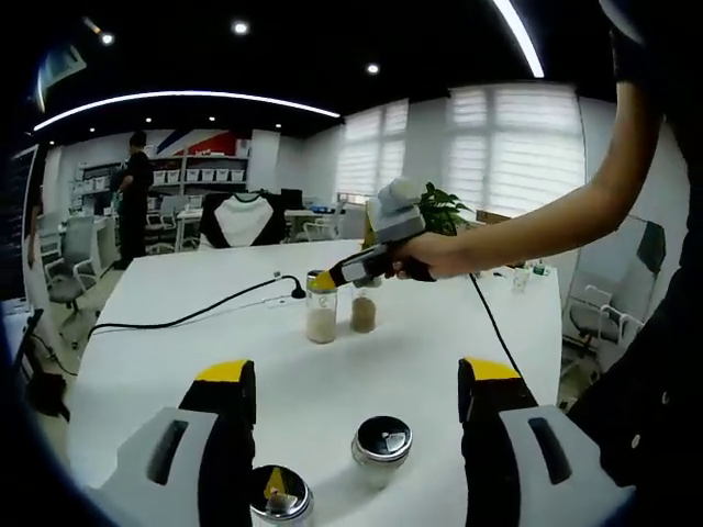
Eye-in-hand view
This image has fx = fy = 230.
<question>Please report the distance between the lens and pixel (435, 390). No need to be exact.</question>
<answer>29 centimetres</answer>
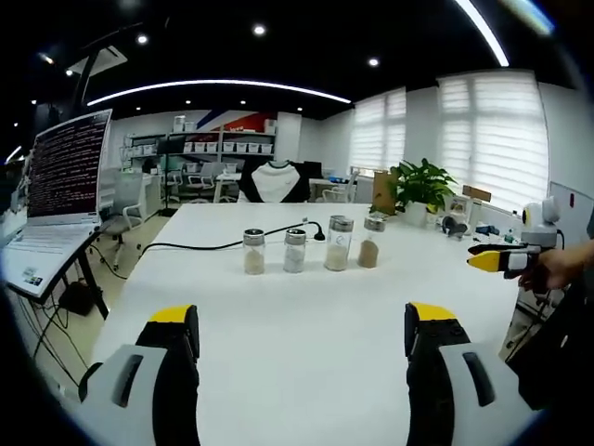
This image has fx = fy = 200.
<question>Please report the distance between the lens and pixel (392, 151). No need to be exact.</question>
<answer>319 centimetres</answer>
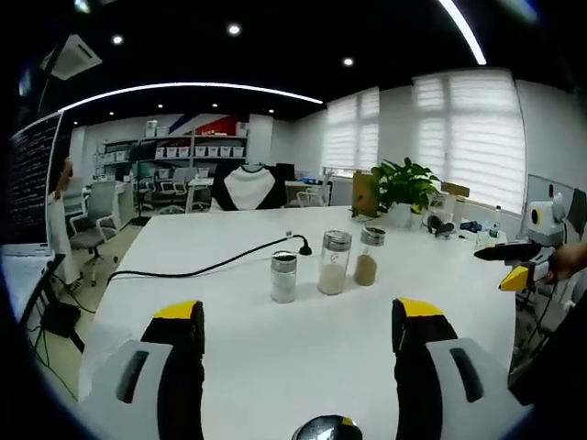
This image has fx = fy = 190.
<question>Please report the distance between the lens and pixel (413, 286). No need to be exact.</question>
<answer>39 centimetres</answer>
